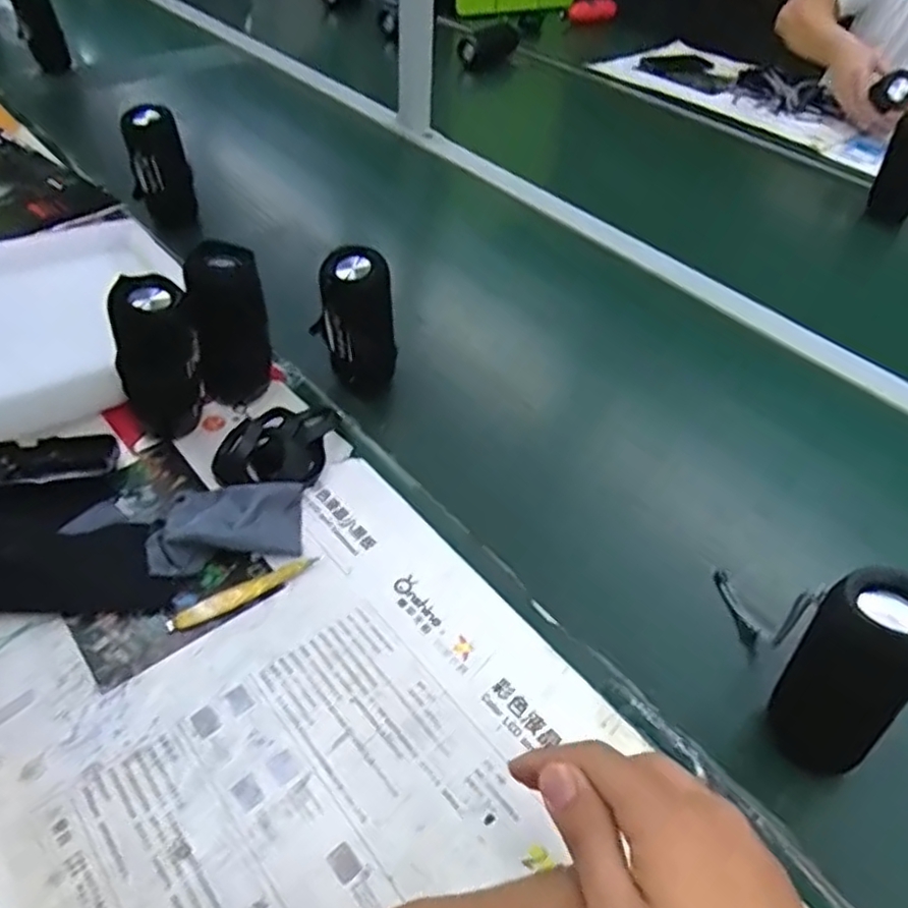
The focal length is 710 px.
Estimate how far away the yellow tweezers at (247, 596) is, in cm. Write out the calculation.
Edges: (167, 628), (315, 560)
Real size across the view ≈ 12.7 cm
Size in the image = sqrt((315 - 167)^2 + (628 - 560)^2) = 163 px
Distance from the camera = focal length * real size / size in the image = 710 * 12.7 / 163 = 55.3 cm
